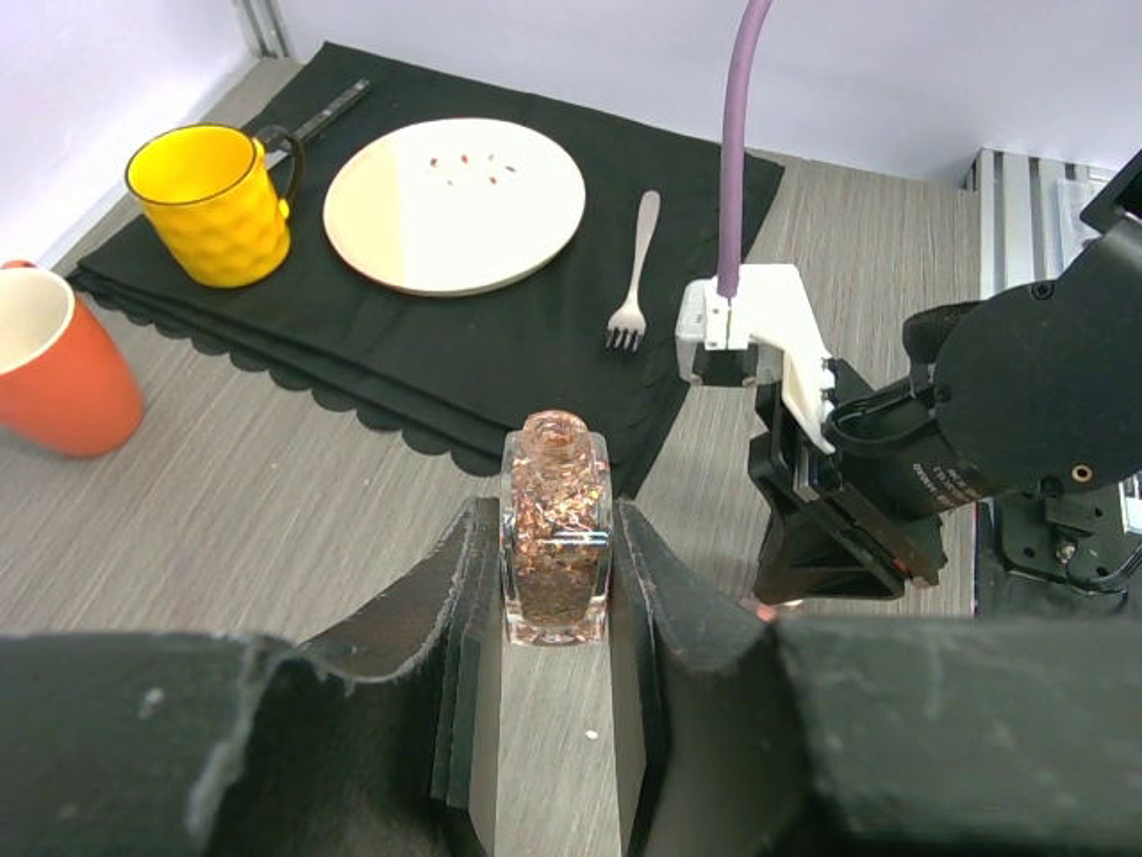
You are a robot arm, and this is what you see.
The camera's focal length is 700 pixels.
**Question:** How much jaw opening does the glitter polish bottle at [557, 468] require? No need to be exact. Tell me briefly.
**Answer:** Maybe 2 centimeters.

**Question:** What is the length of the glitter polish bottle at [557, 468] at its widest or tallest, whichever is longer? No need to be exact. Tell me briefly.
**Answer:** Probably 5 centimeters.

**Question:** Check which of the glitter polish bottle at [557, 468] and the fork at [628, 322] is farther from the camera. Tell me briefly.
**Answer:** Farther: the fork

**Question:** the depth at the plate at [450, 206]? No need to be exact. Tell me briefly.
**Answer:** About 57 centimeters.

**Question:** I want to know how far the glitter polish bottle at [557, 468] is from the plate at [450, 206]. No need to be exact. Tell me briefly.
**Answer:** Just about 50 centimeters.

